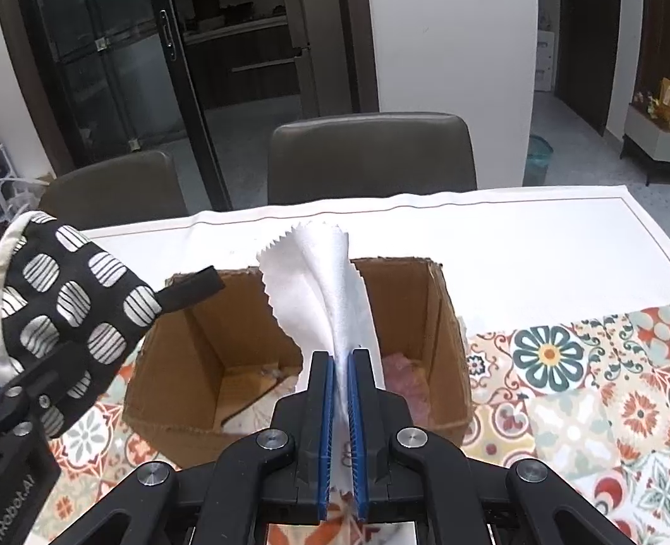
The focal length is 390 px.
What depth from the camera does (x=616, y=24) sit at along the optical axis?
1725mm

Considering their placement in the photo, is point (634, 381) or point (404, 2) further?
point (404, 2)

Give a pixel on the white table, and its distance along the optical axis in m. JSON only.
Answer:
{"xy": [553, 254], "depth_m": 0.507}

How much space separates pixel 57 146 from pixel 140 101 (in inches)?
21.20

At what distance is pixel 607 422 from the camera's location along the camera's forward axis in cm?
31.7

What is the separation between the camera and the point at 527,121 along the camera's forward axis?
1312mm

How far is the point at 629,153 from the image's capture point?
1.987 m

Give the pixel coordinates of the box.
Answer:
(295,361)

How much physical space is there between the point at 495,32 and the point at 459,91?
0.271m

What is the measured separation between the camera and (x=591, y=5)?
77.06 inches

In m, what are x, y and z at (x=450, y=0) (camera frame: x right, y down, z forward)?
(0.385, -0.902, 1.029)

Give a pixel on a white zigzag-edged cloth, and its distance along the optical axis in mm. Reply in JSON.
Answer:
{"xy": [327, 293], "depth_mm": 129}

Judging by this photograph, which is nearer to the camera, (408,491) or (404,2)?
(408,491)

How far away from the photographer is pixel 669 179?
5.786 feet

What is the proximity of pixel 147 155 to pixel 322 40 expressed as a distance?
3.290ft

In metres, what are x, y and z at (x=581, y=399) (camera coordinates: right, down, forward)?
(0.265, 0.140, 0.345)

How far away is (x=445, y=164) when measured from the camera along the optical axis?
2.146 ft

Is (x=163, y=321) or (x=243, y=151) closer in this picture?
(x=163, y=321)

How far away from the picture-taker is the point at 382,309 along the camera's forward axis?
35.3 cm

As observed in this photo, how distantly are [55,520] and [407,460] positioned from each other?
1.563 feet
